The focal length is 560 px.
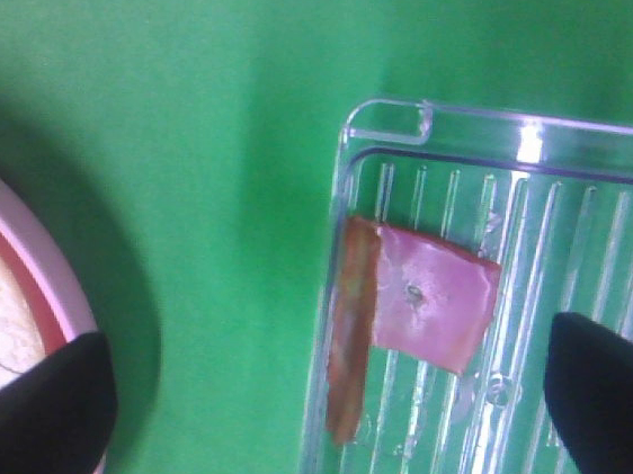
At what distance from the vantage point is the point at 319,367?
204mm

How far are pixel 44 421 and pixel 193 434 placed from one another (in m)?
0.128

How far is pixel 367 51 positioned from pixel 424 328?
3.68 inches

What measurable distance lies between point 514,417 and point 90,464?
0.150 meters

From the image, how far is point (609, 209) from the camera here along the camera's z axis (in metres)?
0.186

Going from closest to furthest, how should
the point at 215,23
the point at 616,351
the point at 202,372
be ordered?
the point at 616,351 → the point at 215,23 → the point at 202,372

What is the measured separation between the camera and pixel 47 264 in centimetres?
16.8

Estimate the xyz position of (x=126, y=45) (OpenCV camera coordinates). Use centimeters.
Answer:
(-6.1, -6.1, 17.9)

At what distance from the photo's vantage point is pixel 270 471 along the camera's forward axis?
21.8 centimetres

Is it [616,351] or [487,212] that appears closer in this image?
[616,351]

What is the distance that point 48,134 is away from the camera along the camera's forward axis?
18.8cm

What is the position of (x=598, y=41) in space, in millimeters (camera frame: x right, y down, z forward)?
(87, -61, 174)

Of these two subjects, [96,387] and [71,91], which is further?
[71,91]

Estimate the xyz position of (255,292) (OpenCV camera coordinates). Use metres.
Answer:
(-0.022, 0.019, 0.200)

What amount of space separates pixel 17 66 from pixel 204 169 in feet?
0.221

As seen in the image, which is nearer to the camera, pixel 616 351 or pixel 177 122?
pixel 616 351

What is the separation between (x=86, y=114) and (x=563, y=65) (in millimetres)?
154

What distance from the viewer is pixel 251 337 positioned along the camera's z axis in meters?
0.204

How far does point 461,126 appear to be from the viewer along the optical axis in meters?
0.181

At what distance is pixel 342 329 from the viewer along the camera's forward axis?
0.651 ft

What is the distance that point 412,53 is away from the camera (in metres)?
0.177

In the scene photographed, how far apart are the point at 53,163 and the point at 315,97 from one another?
9.1cm

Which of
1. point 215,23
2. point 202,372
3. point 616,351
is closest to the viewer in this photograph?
point 616,351
